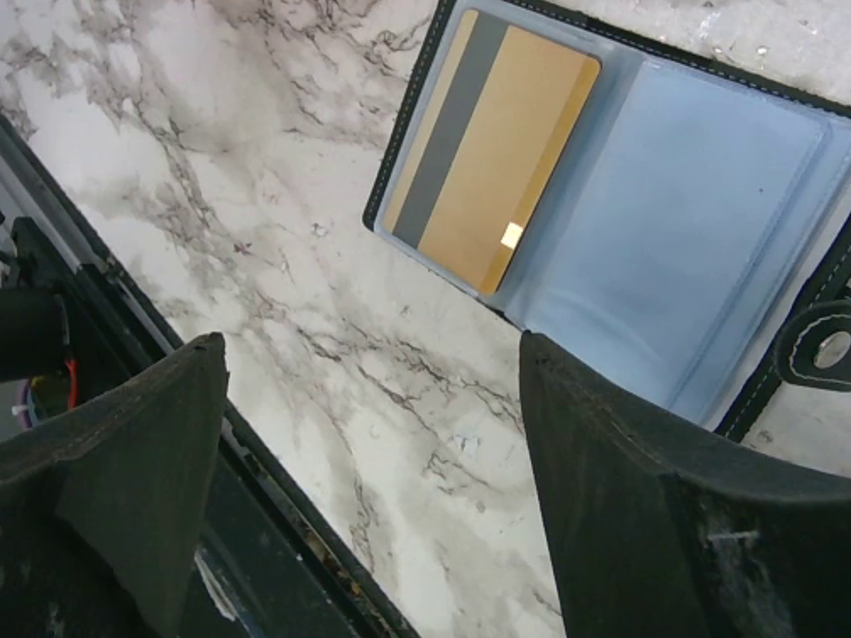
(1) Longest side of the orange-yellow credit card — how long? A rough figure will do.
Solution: Somewhere around 85 millimeters.
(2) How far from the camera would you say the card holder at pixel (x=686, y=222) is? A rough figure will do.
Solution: 191 millimeters, roughly.
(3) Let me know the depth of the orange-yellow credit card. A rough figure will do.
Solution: 223 millimeters from the camera.
